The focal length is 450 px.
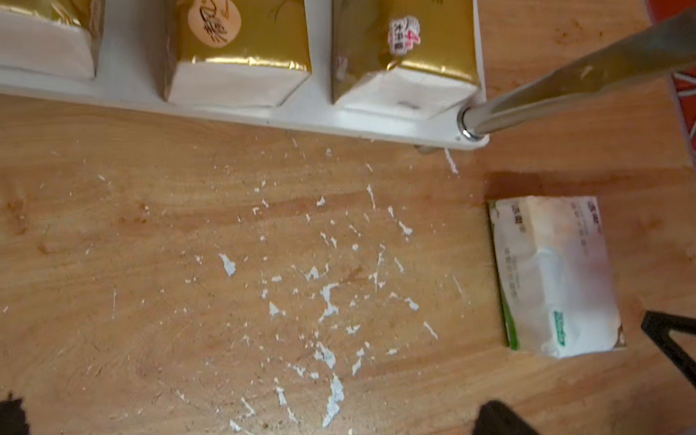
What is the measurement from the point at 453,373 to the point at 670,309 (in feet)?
1.01

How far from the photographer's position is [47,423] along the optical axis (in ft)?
0.94

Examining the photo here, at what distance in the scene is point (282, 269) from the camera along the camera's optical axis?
38.8 cm

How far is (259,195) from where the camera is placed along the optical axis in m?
0.39

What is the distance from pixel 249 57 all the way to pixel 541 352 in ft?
1.20

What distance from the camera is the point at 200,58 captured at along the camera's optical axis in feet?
0.76

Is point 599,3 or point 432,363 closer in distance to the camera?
point 432,363

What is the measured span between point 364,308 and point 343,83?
19.0 centimetres

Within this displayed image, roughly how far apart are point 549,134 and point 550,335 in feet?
0.73

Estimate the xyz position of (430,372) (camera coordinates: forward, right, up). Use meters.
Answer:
(0.449, 0.068, -0.128)

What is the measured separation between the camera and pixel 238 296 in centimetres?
36.6

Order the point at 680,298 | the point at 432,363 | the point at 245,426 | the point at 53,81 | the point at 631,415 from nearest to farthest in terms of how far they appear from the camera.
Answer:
the point at 53,81
the point at 245,426
the point at 432,363
the point at 631,415
the point at 680,298

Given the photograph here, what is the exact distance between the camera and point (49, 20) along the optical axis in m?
0.19

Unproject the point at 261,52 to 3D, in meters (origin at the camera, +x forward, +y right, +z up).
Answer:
(0.250, -0.051, 0.090)

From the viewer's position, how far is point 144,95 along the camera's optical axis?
282 millimetres

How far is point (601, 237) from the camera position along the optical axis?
49.7 centimetres

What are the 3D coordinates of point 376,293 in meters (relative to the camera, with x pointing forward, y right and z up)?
(0.432, 0.020, -0.062)

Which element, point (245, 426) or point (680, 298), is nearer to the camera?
point (245, 426)

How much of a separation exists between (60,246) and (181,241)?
9.1 centimetres

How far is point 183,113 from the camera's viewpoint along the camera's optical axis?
30.2 centimetres

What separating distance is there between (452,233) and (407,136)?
0.434 ft

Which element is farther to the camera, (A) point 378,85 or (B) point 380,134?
(B) point 380,134

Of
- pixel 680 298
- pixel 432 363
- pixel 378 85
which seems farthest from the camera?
pixel 680 298
